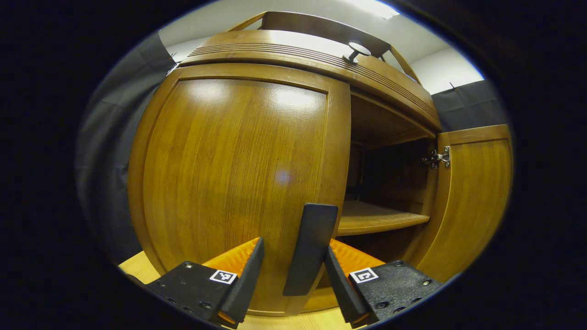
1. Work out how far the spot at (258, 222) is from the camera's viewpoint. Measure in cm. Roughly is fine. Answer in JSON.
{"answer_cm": 13}
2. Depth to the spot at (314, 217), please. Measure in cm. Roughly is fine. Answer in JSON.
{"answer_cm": 12}
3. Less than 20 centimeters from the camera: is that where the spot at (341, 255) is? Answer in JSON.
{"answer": true}
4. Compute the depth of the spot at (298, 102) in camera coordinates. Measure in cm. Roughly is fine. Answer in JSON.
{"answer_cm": 15}
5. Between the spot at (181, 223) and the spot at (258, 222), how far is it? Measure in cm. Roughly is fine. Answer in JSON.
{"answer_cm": 9}
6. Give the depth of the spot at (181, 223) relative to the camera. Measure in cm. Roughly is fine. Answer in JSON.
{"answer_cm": 12}
